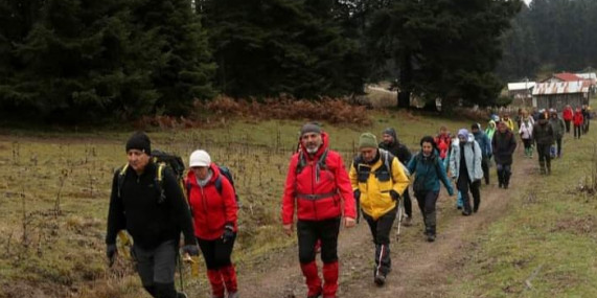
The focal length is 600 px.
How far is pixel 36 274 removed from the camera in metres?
8.76

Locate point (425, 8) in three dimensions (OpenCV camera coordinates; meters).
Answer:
(8.17, -9.04, 38.40)

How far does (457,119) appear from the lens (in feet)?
129

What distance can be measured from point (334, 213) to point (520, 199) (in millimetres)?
9069

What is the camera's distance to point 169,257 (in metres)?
6.30

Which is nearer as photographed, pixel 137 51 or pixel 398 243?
pixel 398 243

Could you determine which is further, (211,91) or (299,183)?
(211,91)

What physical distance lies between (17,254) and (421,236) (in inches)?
265

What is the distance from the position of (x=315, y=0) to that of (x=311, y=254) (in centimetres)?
3262

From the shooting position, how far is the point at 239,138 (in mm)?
23805

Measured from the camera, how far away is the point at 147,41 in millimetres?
23839

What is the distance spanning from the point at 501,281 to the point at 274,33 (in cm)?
2839

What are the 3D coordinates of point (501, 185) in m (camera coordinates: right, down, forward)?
(5.70, 1.03, 16.59)

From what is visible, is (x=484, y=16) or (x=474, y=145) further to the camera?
(x=484, y=16)

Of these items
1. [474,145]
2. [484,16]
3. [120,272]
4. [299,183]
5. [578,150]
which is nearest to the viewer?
[299,183]

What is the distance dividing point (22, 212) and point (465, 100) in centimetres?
3313

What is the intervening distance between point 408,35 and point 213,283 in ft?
110

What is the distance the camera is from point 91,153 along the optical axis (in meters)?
17.2

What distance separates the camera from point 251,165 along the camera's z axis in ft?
57.8

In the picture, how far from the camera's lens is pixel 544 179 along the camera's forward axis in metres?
17.6

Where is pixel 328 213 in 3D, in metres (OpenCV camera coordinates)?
(0.36, 0.76, 7.03)

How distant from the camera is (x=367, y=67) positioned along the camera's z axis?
1620 inches

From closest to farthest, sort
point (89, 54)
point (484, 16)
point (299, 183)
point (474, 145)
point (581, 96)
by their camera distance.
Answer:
1. point (299, 183)
2. point (474, 145)
3. point (89, 54)
4. point (484, 16)
5. point (581, 96)
